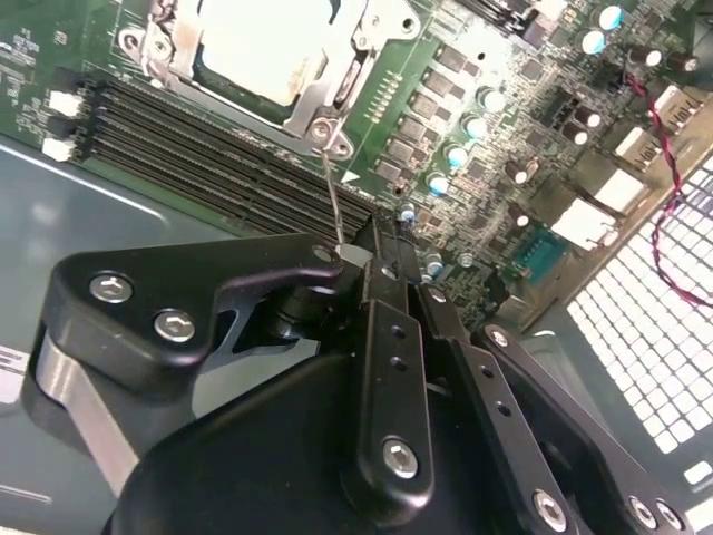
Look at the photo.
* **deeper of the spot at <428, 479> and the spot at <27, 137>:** The spot at <27, 137>
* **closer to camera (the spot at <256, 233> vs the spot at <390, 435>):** The spot at <390, 435>
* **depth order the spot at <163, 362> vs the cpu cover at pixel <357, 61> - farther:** The cpu cover at pixel <357, 61>
